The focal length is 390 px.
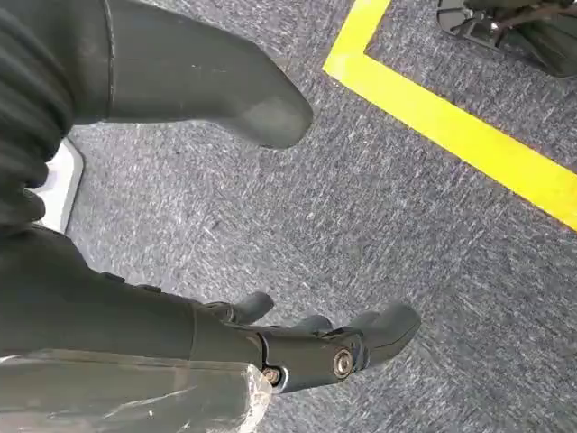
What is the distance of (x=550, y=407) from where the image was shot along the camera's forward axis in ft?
1.73

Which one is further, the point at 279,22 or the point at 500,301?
the point at 279,22

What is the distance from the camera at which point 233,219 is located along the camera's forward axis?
34.70 inches

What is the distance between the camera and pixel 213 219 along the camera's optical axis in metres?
0.92

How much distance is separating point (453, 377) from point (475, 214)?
0.27 m

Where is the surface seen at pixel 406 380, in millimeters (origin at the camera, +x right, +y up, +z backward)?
(204, -283, -659)

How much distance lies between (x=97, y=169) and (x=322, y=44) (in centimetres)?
83.0

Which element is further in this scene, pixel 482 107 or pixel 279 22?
pixel 279 22

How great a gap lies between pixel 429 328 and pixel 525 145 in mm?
318

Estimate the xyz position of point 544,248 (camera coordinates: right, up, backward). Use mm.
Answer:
(357, -45, -519)

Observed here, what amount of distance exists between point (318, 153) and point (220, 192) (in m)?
0.28

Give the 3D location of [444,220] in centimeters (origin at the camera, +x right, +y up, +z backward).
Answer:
(24.6, -0.6, -60.1)

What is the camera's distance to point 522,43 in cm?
49.7

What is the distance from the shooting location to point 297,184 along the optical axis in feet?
2.52

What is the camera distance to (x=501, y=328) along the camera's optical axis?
56.0cm

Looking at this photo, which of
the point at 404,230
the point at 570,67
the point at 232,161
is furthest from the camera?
the point at 232,161

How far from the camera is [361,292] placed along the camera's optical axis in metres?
0.70

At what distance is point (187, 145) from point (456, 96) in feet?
2.05

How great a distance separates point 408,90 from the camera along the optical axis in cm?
61.9

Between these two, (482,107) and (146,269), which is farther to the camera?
(146,269)

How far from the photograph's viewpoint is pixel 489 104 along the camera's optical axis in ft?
1.80

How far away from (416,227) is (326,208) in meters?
0.17

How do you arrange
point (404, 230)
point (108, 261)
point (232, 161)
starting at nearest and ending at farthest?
1. point (404, 230)
2. point (232, 161)
3. point (108, 261)
